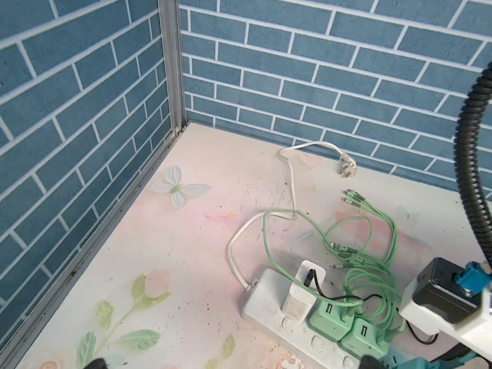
Q: With the white charger at column 298, row 303 held still, would the gripper need to move right to line up with it?
Options: No | Yes
A: Yes
Q: Would a straight-line move of 20 cm from the gripper's fingertips be enough to reach the power strip at column 321, row 353?
Options: Yes | No
A: No
Q: If the camera-carrying gripper advances 30 cm, do the fingertips stop short of the point even with the white charger at column 298, row 303?
Options: No | Yes
A: No
